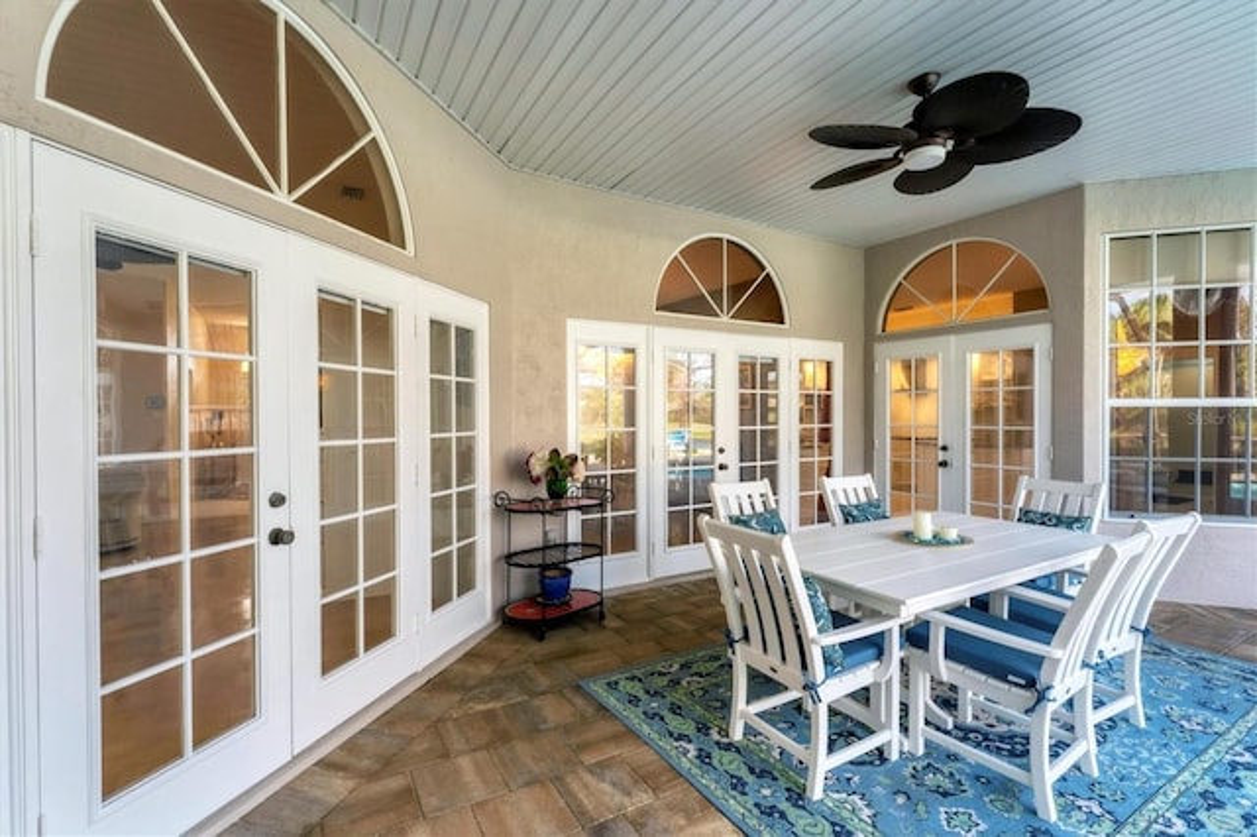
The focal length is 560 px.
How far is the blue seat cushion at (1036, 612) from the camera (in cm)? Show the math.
Endpoints: (1008, 603), (1063, 619)
Real size ≈ 27.4 cm
Apparent size = √((1063 - 1008)² + (619 - 603)²) = 57 px
Distance = focal length × real size / apparent size = 560 × 27.4 / 57 = 269.2 cm
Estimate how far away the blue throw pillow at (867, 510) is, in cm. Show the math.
Endpoints: (841, 516), (886, 508)
Real size ≈ 28.6 cm
Apparent size = √((886 - 841)² + (516 - 508)²) = 46 px
Distance = focal length × real size / apparent size = 560 × 28.6 / 46 = 348.2 cm
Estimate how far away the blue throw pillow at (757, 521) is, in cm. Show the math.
Endpoints: (730, 522), (779, 514)
Real size ≈ 27.1 cm
Apparent size = √((779 - 730)² + (522 - 514)²) = 50 px
Distance = focal length × real size / apparent size = 560 × 27.1 / 50 = 303.5 cm
